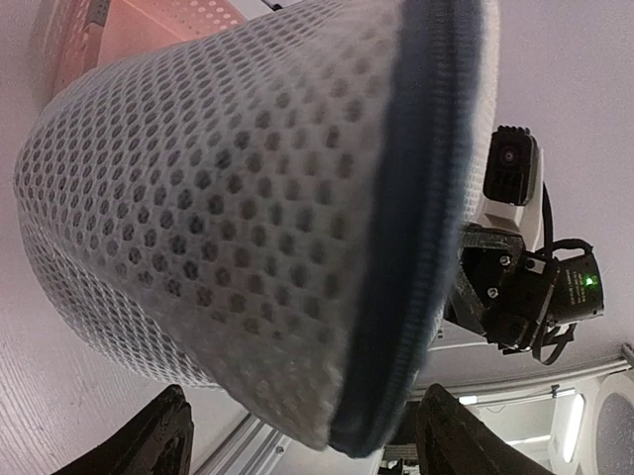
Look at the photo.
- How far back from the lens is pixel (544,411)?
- 2.963 m
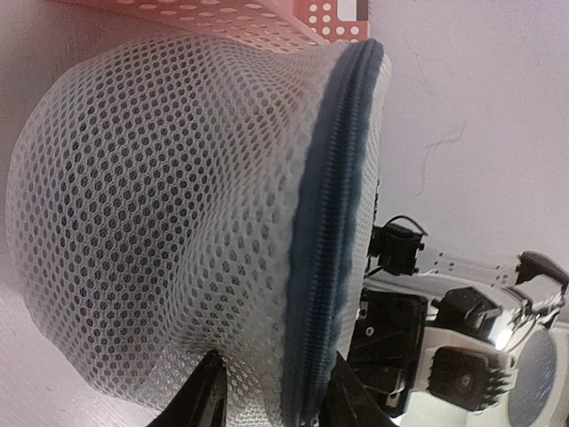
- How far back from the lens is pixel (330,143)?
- 0.067 m
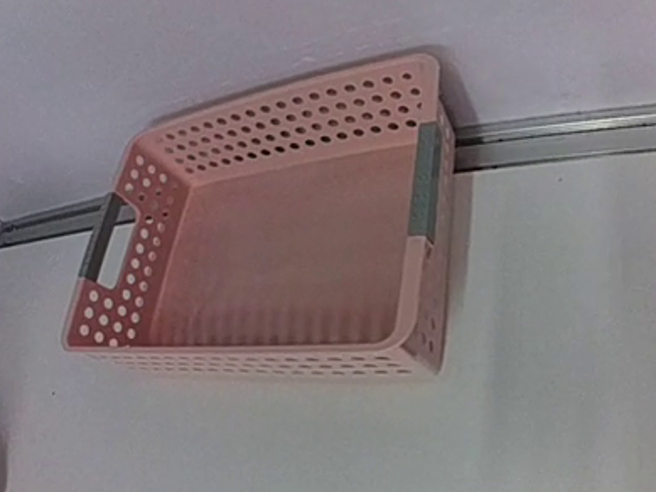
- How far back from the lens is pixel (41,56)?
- 0.459 m
